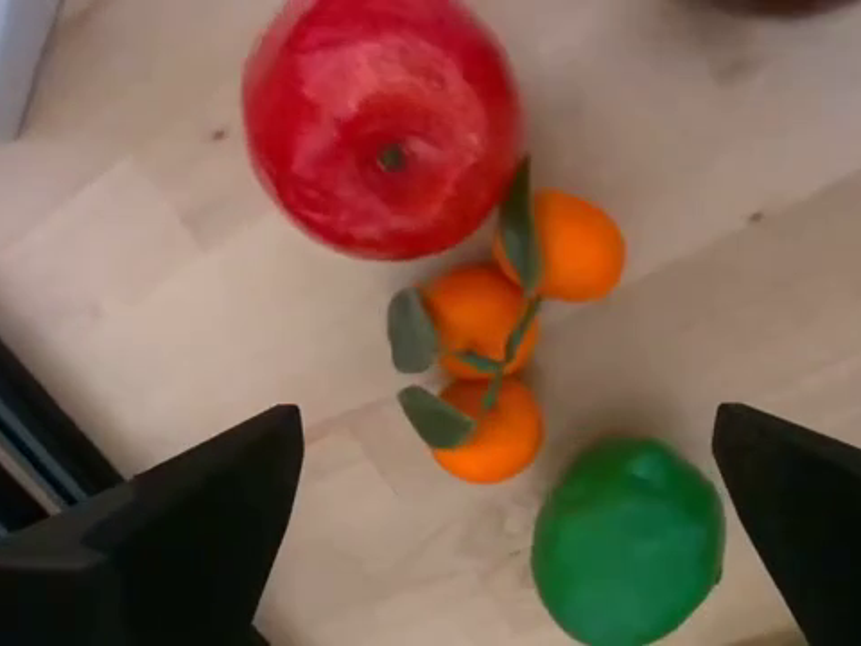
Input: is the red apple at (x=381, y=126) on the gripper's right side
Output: No
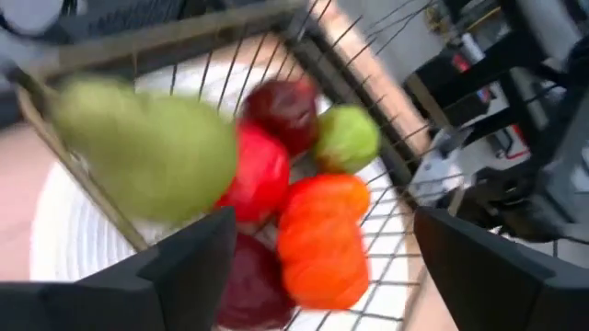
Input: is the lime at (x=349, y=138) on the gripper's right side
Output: Yes
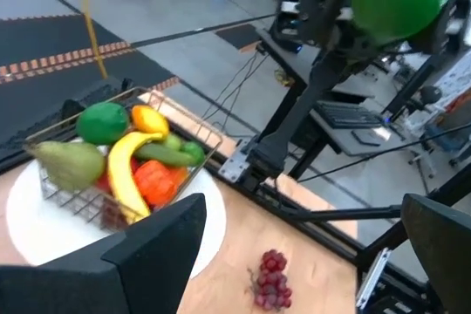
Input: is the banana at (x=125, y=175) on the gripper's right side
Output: No
